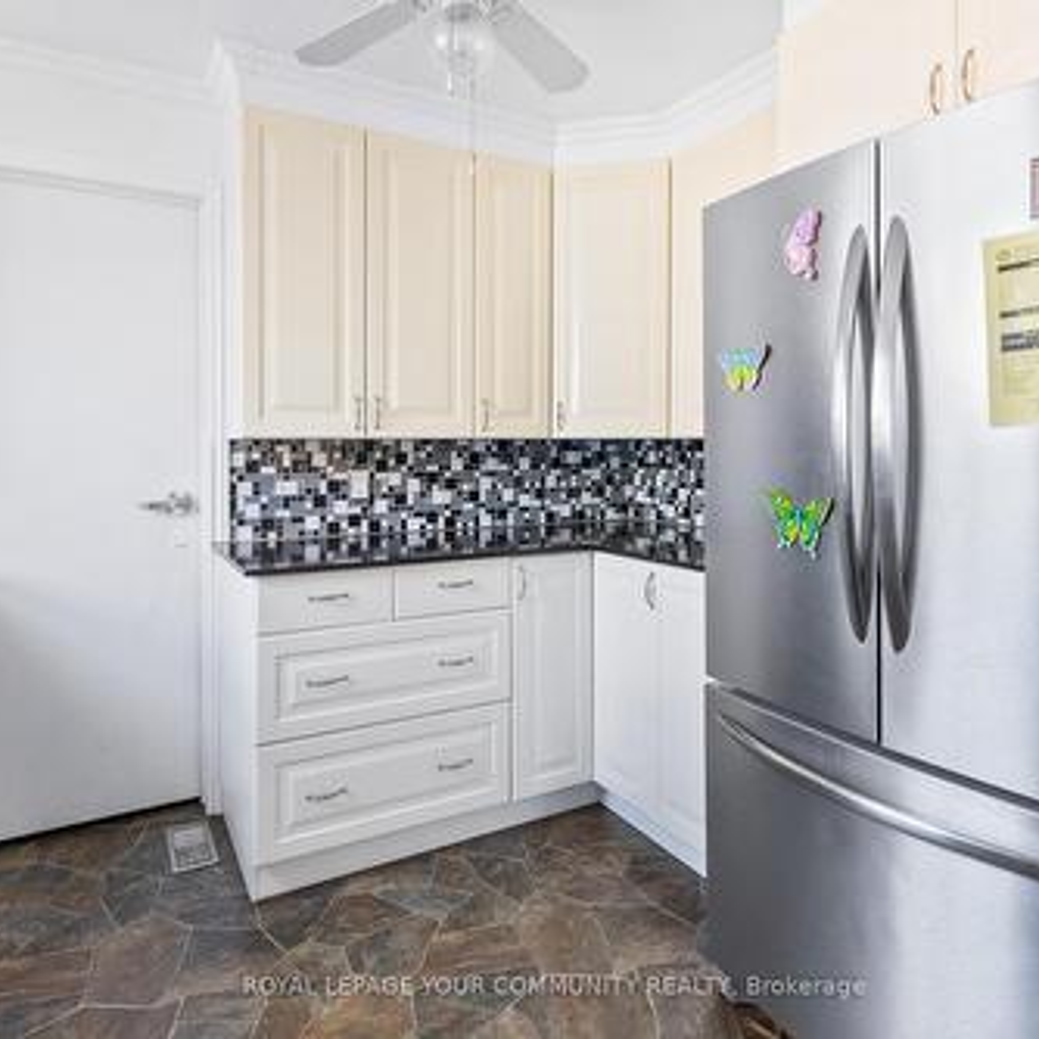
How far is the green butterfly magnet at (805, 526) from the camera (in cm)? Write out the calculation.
Edge pixels: (768, 507), (834, 507)
True size ≈ 12.1 cm
Size in the image = 834 − 768 = 66 px
Focal length ≈ 800 px
Distance = focal length × true size / size in the image = 800 × 12.1 / 66 = 146.7 cm
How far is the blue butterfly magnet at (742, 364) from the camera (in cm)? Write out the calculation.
Edge pixels: (718, 359), (770, 359)
True size ≈ 10.3 cm
Size in the image = 770 − 718 = 52 px
Distance = focal length × true size / size in the image = 800 × 10.3 / 52 = 158.5 cm
